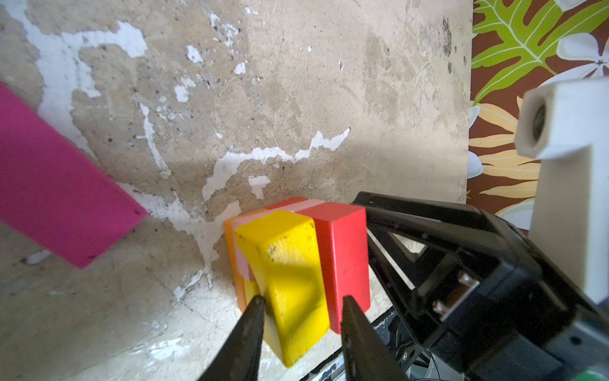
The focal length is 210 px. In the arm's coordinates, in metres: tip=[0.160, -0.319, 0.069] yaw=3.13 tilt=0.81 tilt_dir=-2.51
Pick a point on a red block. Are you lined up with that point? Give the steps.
Red block: at (339, 220)
Where the gripper would land if lowered straight down: (297, 309)
Gap right in the image ≈ 0.025 m
Gap up in the image ≈ 0.036 m
Image right, in the arm's axes = (cos(yaw), sin(yaw)) = (cos(3.13), sin(3.13)) = (-1.000, 0.012)
Image up, in the arm's axes = (-sin(yaw), cos(yaw)) = (-0.012, -1.000)
Move = gap right · image right + gap up · image up = 0.025 · (-1.000, 0.012) + 0.036 · (-0.012, -1.000) = (-0.025, -0.036) m
Target = tip + move = (0.160, -0.319) + (-0.025, -0.036) = (0.135, -0.355) m
Length of the move = √((-0.025)² + (-0.036)²) = 0.044 m
Lined up (within 0.02 m)? 0.044 ≥ 0.02, so no
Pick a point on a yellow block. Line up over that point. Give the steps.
Yellow block: at (276, 240)
Where the gripper would land if lowered straight down: (297, 309)
Gap right in the image ≈ -0.011 m
Gap up in the image ≈ 0.032 m
Image right, in the arm's axes = (cos(yaw), sin(yaw)) = (cos(3.13), sin(3.13)) = (-1.000, 0.012)
Image up, in the arm's axes = (-sin(yaw), cos(yaw)) = (-0.012, -1.000)
Move = gap right · image right + gap up · image up = -0.011 · (-1.000, 0.012) + 0.032 · (-0.012, -1.000) = (0.011, -0.032) m
Target = tip + move = (0.160, -0.319) + (0.011, -0.032) = (0.171, -0.351) m
Length of the move = √(0.011² + (-0.032)²) = 0.034 m
Lined up before moving (within 0.02 m)? 0.034 ≥ 0.02, so no
